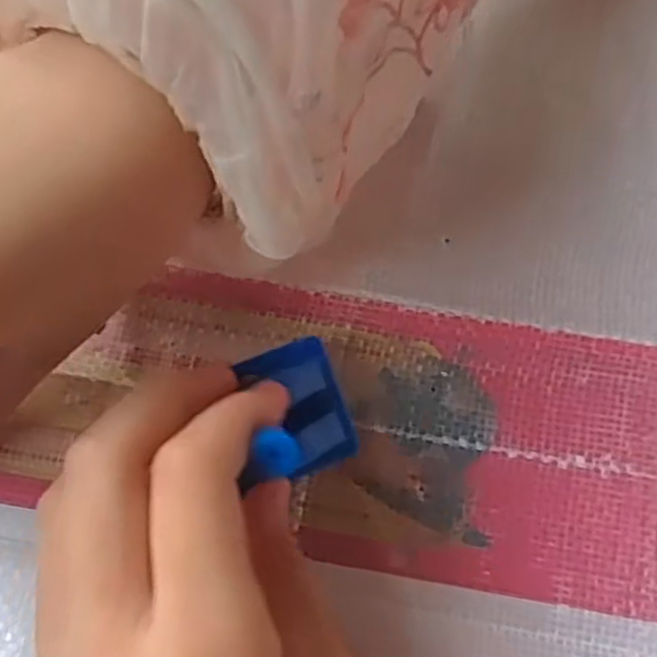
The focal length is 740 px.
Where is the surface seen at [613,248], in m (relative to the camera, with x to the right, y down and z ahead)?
(0.085, -0.024, 0.238)

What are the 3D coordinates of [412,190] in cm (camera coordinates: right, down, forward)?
(2.4, -4.2, 23.0)

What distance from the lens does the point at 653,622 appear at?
0.199 m

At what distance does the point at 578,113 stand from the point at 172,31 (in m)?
0.166

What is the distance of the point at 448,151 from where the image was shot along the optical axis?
0.239 meters

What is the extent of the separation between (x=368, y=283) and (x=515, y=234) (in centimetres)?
5.0

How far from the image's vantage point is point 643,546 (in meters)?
0.204

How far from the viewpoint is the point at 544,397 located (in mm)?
214

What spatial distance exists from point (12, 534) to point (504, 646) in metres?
0.131

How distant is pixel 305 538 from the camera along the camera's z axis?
0.195 m

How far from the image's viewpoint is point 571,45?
10.61 inches

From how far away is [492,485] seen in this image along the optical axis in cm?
20.5

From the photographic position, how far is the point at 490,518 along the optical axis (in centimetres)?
20.3

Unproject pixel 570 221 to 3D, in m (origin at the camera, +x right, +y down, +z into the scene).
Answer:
(0.073, -0.033, 0.240)

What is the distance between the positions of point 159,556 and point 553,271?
149 mm

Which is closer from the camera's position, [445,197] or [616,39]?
[445,197]

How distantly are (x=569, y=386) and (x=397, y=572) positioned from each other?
71 millimetres

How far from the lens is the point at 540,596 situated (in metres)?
0.198

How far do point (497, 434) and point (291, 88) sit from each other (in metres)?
0.116
